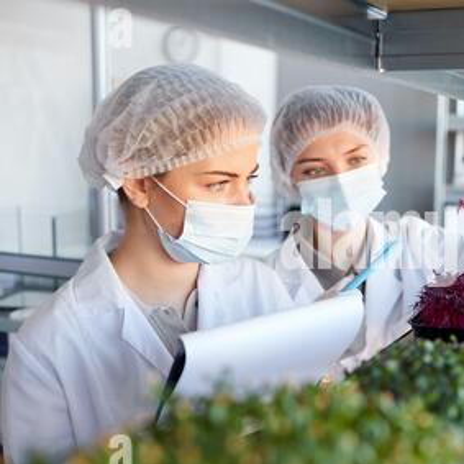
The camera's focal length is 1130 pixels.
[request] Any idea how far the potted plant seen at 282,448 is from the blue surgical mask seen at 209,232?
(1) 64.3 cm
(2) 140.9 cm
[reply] (1)
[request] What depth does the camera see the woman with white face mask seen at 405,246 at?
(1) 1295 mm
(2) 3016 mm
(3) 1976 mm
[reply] (3)
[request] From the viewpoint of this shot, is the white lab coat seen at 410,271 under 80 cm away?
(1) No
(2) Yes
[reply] (1)
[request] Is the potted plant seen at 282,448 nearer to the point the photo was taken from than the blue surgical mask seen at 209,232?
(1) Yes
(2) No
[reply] (1)
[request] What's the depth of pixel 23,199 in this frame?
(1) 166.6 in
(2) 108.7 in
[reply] (2)
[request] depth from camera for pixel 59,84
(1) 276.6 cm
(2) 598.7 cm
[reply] (1)
